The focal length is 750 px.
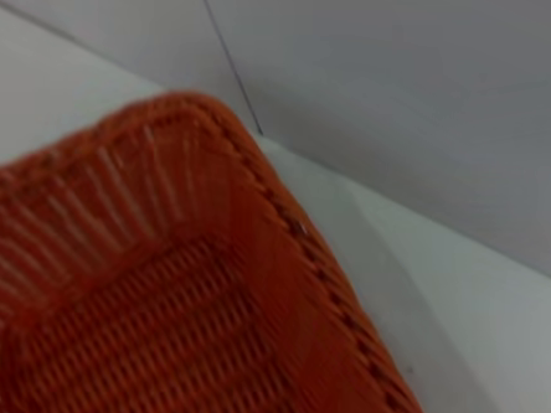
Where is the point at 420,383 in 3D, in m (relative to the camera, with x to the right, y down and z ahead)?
(0.072, 0.089, 0.371)

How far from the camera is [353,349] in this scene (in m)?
0.300

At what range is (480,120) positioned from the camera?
1.018 ft

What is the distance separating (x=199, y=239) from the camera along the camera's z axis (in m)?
0.433

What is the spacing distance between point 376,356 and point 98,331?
0.180 meters

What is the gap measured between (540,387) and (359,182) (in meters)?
0.153

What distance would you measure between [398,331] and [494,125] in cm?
13.0

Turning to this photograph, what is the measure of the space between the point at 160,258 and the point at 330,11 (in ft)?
0.595

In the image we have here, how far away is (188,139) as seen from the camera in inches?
15.31

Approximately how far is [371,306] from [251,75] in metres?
0.144

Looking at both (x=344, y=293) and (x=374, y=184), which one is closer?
(x=344, y=293)

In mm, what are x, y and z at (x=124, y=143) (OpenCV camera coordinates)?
(-75, -32, 382)

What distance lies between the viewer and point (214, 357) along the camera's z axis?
0.393m

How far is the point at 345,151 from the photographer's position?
1.374 feet

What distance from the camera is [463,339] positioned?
0.377m

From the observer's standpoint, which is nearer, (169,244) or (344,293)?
(344,293)

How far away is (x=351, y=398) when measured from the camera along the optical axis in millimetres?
313

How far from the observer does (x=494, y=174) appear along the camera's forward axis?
13.28 inches

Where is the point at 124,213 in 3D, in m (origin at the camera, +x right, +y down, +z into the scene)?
(-0.082, 0.004, 0.417)

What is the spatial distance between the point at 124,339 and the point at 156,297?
28mm
